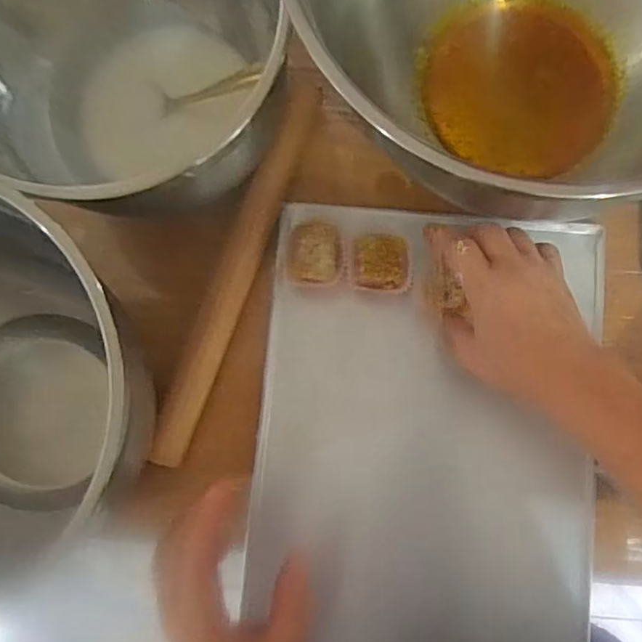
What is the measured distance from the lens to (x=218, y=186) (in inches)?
17.16

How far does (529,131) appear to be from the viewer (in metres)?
0.462

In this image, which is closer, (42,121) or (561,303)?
(561,303)

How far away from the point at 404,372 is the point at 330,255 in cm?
11.2

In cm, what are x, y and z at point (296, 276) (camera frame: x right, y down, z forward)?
(-1.4, -3.0, 43.6)

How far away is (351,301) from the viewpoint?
1.488ft

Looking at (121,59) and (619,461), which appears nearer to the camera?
(619,461)

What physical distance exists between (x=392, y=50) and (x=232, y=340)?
0.234 meters

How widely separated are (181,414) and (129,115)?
23.7 centimetres

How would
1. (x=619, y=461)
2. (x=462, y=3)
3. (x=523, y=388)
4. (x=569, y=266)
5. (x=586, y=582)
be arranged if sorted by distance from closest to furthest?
1. (x=619, y=461)
2. (x=523, y=388)
3. (x=586, y=582)
4. (x=569, y=266)
5. (x=462, y=3)

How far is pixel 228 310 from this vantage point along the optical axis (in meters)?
0.446

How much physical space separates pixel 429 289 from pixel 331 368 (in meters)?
0.102

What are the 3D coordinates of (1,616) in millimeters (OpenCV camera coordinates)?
(-780, 747, 1468)

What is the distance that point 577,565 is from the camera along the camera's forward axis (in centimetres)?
37.2

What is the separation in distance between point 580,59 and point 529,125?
0.067 meters

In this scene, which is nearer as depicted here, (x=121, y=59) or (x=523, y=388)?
(x=523, y=388)

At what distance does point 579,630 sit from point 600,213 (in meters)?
0.321

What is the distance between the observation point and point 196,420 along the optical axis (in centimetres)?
43.9

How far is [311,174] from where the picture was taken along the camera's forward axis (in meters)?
0.469

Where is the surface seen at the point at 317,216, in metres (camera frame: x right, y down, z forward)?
(0.002, -0.081, 0.477)

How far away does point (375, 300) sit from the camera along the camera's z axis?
1.481 feet

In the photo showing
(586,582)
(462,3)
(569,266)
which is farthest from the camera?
(462,3)

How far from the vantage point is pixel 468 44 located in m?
0.476
